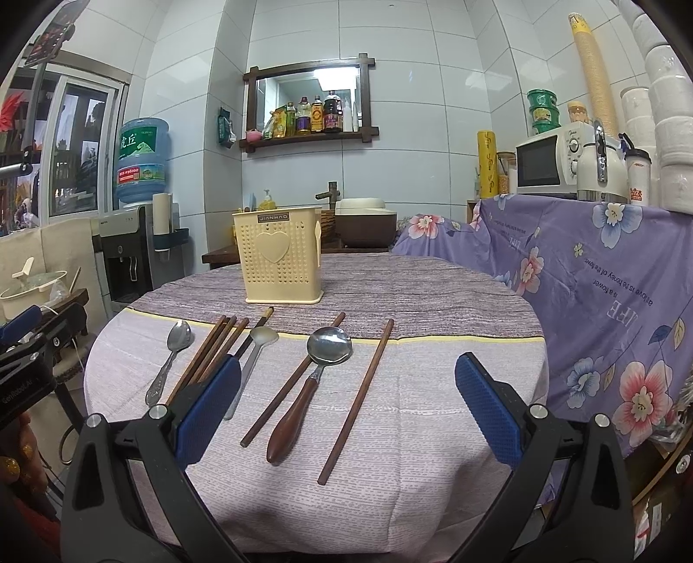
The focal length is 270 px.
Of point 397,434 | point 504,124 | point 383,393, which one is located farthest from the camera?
point 504,124

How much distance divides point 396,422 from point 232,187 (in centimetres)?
142.5

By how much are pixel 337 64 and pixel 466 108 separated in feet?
2.566

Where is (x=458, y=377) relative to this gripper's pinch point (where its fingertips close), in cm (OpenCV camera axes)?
(4.9, 0.8, -2.2)

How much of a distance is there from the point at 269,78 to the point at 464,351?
170.6cm

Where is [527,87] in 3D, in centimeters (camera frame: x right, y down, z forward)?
(87.2, -92.9, 80.4)

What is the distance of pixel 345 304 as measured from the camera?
0.419 m

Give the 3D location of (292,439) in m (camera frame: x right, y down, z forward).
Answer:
(-0.037, 0.109, 0.154)

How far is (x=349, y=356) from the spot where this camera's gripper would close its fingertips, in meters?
0.148

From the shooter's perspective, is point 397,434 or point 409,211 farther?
point 409,211

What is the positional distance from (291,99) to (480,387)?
1635 millimetres

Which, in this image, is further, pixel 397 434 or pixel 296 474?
pixel 397 434

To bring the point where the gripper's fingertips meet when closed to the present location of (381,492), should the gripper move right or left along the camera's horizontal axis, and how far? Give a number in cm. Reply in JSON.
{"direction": "right", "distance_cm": 1.8}

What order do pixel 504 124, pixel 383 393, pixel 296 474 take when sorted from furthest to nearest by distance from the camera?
pixel 504 124 → pixel 383 393 → pixel 296 474

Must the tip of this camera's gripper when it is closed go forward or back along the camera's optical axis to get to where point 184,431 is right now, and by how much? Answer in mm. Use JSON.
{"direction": "back", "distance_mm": 71}

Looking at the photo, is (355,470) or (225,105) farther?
(225,105)

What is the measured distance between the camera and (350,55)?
115.3 centimetres

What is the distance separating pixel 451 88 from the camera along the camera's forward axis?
1170 mm

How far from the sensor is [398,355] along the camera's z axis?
0.264m

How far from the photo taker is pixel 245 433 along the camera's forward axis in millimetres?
162

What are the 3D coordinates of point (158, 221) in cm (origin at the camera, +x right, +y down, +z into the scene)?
(-74.9, -23.1, 84.5)

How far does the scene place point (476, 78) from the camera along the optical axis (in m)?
1.128

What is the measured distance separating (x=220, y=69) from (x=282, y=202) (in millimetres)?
863

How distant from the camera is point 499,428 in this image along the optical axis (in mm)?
66

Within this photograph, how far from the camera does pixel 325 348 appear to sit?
10.33 inches

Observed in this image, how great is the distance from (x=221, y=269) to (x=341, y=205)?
490mm

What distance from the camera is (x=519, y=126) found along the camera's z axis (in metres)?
0.941
